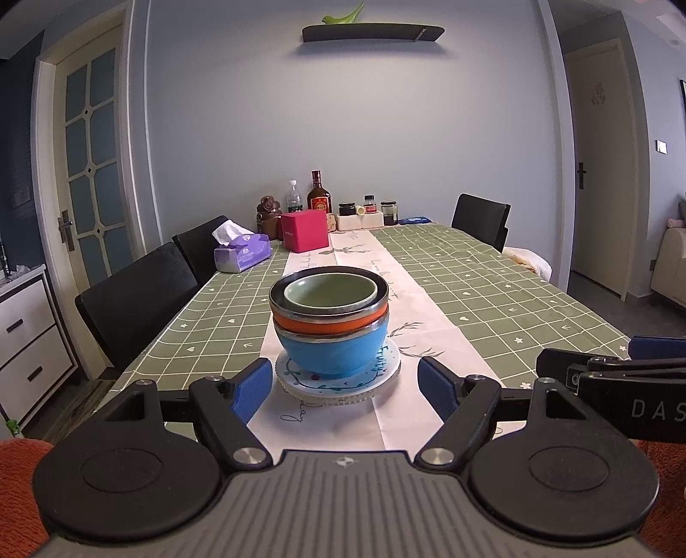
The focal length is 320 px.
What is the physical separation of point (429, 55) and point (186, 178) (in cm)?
123.8

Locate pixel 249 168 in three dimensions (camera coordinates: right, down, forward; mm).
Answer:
(-403, -506, 1267)

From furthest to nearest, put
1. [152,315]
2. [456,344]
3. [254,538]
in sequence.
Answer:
1. [152,315]
2. [456,344]
3. [254,538]

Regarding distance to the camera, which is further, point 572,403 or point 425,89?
point 425,89

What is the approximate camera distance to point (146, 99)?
3.613 feet

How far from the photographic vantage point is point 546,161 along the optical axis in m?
1.327

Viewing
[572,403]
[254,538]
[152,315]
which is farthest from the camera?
[152,315]

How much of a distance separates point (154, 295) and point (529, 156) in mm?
1662

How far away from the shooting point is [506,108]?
123.0 centimetres

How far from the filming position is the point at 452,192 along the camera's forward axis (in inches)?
53.64

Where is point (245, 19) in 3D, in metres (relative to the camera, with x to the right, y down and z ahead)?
(-0.444, -1.197, 1.011)

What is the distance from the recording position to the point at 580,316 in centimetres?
43.7

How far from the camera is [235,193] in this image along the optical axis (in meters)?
1.296

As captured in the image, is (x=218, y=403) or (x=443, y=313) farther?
(x=443, y=313)

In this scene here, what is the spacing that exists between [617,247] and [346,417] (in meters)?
2.798

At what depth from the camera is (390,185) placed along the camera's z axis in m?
1.335

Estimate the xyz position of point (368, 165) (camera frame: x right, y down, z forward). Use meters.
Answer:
(0.105, -0.520, 1.300)

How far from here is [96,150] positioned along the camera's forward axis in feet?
4.118

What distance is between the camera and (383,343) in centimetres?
37.9

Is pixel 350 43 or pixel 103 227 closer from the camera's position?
pixel 350 43

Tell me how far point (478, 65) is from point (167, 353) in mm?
1639

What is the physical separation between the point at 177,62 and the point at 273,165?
28.67 inches

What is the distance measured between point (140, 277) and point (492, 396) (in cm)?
70.9
